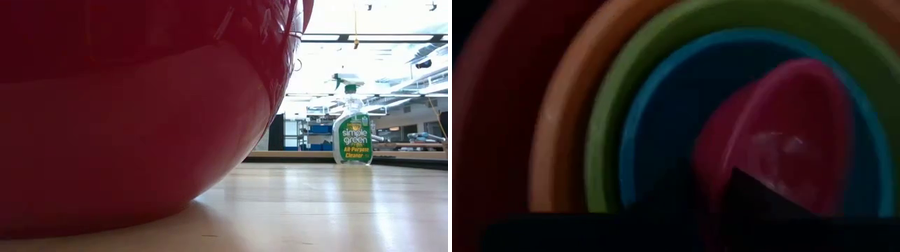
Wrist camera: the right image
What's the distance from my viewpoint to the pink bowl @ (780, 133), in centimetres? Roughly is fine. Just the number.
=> 13
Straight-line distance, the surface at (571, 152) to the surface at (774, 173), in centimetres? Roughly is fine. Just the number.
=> 11
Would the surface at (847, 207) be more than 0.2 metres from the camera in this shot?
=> No
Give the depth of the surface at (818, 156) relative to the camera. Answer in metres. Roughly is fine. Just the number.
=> 0.13
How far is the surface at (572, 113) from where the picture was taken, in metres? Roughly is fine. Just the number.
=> 0.09
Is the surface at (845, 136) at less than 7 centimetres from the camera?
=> No
